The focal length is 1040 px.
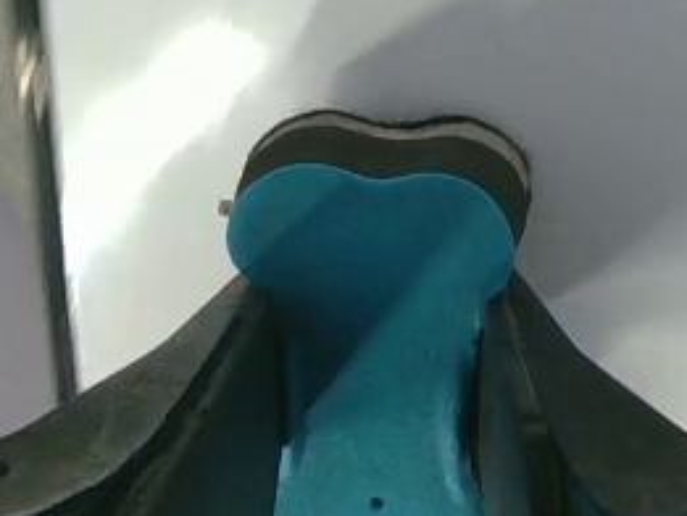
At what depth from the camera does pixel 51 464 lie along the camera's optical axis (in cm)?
8.0

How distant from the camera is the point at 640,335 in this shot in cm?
15.1

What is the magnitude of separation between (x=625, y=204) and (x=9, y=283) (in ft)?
2.219

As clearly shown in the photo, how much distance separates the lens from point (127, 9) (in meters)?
0.149

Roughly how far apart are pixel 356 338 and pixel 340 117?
3.9cm

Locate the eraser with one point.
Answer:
[377,348]

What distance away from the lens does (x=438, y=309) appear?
0.410ft

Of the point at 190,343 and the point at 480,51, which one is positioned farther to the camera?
the point at 480,51

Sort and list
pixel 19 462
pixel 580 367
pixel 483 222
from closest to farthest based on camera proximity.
1. pixel 19 462
2. pixel 580 367
3. pixel 483 222

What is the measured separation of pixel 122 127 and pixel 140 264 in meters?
0.028

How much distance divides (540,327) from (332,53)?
0.050 meters

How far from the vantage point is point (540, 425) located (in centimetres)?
8.7

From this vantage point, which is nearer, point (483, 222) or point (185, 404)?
point (185, 404)

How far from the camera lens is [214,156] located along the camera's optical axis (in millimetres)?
159

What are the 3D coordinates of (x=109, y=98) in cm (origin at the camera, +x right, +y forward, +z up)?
(-3.6, 16.0, 2.5)

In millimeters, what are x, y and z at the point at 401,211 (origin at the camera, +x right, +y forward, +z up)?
(7, 123, 6)

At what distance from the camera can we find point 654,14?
4.75 inches

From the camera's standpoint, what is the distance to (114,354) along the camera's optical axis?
7.72 inches
